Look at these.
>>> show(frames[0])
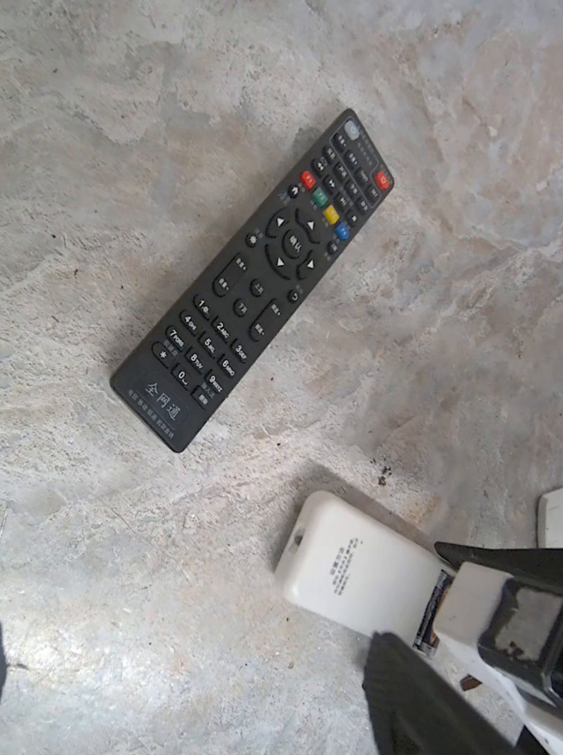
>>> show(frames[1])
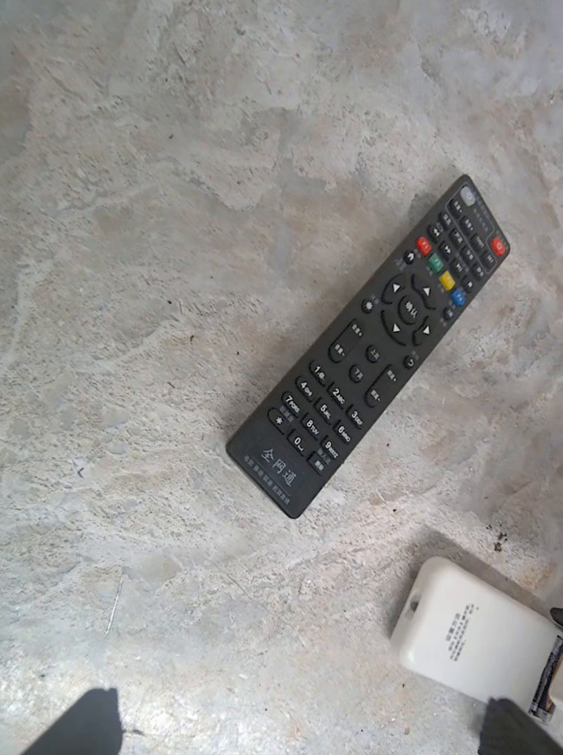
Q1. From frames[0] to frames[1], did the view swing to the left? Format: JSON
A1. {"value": "yes"}

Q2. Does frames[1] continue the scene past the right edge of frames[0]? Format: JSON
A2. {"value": "no"}

